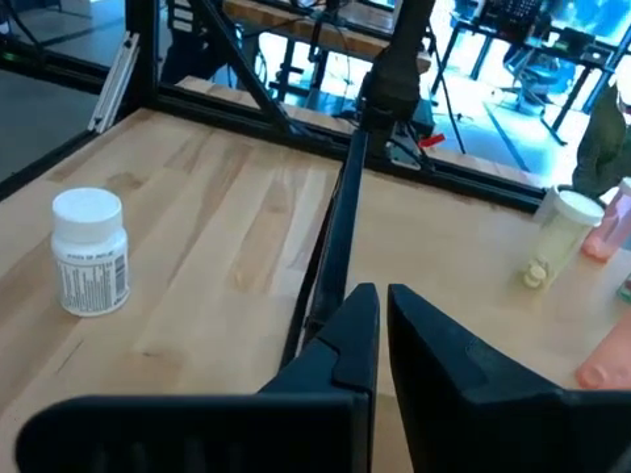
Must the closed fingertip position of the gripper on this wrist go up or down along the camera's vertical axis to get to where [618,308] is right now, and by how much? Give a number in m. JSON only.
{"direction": "down", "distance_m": 0.029}

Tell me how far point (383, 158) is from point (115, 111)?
39.0 cm

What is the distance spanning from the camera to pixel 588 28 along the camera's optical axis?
11.403 ft

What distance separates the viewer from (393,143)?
2.288ft

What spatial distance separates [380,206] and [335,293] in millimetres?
144

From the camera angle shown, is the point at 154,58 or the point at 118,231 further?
the point at 154,58

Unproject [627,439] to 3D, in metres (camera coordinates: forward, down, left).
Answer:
(0.033, 0.017, -0.026)

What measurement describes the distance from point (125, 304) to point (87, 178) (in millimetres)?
200

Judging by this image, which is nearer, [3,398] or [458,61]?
[3,398]

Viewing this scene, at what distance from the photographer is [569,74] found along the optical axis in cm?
377.8

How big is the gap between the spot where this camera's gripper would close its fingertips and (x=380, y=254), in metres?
0.148

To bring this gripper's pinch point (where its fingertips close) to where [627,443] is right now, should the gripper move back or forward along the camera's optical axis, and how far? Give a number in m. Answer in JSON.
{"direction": "back", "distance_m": 0.074}

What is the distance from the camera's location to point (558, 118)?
12.740 feet

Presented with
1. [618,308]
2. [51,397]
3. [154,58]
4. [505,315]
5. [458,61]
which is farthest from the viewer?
[458,61]

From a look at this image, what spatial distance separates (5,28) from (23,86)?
2.329 meters

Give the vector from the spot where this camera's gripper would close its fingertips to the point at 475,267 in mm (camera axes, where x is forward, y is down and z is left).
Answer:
(156, 2, -82)

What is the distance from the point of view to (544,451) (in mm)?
38

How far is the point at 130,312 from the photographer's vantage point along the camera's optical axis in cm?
36.3

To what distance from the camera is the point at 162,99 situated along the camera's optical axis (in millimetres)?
671

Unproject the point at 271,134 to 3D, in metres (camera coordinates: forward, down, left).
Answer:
(0.671, -0.158, 0.067)

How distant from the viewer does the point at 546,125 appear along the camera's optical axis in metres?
3.952

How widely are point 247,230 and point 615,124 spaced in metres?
0.488

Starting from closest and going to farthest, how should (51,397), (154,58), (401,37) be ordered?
(51,397) → (401,37) → (154,58)

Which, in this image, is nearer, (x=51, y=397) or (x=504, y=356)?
(x=504, y=356)

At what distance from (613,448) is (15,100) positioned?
3.001m

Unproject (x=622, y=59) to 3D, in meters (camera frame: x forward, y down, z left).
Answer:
(3.510, -1.558, -2.702)

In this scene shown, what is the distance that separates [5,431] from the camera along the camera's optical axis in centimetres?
27.3
